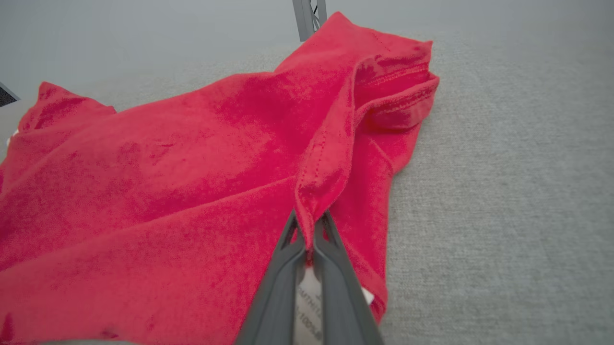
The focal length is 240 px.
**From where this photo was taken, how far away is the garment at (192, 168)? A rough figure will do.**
141 millimeters.

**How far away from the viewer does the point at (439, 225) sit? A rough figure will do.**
113 millimeters from the camera.

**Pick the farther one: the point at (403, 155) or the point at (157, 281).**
The point at (403, 155) is deeper.

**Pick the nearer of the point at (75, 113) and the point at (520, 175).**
That would be the point at (520, 175).

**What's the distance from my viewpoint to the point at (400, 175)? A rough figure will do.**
Depth: 133 millimeters.

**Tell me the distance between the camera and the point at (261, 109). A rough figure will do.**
It's 151 millimeters away.

